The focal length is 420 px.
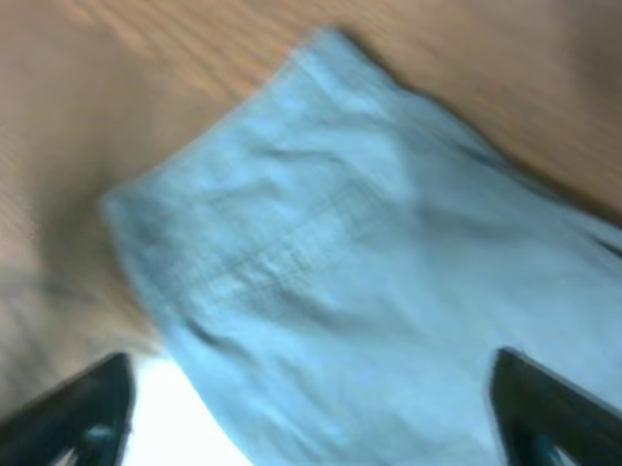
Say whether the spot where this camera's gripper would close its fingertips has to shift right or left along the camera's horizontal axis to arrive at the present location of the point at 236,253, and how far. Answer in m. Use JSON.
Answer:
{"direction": "left", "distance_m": 0.053}

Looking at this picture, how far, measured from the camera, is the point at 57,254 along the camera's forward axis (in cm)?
32.4

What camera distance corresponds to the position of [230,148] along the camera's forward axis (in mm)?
306

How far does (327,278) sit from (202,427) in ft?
0.466

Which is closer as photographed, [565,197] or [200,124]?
[565,197]

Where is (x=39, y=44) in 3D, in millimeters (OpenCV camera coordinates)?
(-216, -150, 330)

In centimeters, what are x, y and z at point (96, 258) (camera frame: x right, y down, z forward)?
(-16.4, 1.9, 31.9)

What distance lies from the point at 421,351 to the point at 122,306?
0.723 feet

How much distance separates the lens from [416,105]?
0.941 ft

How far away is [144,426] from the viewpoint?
310 mm

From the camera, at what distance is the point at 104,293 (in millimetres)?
317

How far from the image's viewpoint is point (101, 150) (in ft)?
1.051

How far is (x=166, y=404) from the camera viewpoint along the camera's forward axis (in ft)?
1.011

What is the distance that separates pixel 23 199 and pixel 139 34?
159 millimetres

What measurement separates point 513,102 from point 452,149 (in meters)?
0.050

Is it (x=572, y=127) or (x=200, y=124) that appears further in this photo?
(x=200, y=124)

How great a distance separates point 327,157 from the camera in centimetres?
29.5

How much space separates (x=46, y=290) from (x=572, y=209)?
15.13 inches

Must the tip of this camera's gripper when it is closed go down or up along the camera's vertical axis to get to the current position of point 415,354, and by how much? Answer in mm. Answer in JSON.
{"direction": "down", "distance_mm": 47}

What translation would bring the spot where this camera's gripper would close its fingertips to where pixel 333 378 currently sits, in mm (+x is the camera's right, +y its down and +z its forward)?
(17, 66, 196)

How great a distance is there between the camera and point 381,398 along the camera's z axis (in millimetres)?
286

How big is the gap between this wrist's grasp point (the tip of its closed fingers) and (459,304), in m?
0.211

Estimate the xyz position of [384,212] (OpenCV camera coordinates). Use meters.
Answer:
(0.050, -0.014, 0.289)

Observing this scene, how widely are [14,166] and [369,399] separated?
0.325 meters

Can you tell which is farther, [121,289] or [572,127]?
[121,289]
